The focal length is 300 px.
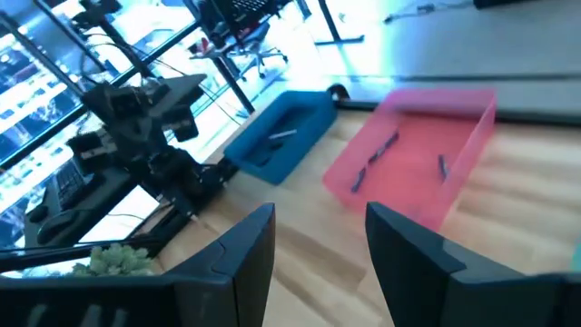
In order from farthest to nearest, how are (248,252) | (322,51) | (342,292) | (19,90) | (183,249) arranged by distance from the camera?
(322,51) > (19,90) > (183,249) > (342,292) > (248,252)

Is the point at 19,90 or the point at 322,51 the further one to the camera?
the point at 322,51

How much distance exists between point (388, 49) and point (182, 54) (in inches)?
84.13

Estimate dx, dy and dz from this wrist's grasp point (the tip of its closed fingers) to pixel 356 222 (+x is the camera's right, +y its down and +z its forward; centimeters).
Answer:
(8.9, 7.9, 37.7)

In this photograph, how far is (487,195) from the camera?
1.354ft

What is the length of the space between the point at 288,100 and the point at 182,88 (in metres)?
0.49

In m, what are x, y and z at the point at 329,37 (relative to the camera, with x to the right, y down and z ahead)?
(0.418, -1.576, 3.681)

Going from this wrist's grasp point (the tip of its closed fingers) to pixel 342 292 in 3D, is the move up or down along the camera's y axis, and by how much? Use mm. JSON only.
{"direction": "down", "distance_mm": 161}

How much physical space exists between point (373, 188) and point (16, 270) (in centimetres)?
65.6

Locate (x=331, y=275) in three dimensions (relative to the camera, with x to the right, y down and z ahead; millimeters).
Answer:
(54, 167, 439)

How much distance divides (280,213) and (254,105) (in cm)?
295.6

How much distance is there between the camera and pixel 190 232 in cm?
68.4

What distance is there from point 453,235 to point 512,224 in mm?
70

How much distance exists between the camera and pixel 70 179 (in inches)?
43.77

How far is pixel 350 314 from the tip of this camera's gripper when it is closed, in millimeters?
336

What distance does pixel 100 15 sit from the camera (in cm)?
124.4

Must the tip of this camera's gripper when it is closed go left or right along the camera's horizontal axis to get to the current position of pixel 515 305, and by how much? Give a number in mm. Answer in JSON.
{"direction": "right", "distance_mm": 22}

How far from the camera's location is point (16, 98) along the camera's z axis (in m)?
2.70

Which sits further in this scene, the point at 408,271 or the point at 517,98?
the point at 517,98

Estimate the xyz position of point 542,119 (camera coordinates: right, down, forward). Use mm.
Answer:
(374, -67, 443)

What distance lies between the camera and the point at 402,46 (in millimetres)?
2732

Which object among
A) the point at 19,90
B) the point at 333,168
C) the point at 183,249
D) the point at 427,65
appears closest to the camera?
the point at 333,168

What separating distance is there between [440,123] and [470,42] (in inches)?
87.02

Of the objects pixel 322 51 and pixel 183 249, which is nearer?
pixel 183 249

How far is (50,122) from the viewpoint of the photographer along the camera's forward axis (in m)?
2.88

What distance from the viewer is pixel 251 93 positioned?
368.5cm

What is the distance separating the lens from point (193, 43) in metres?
3.13
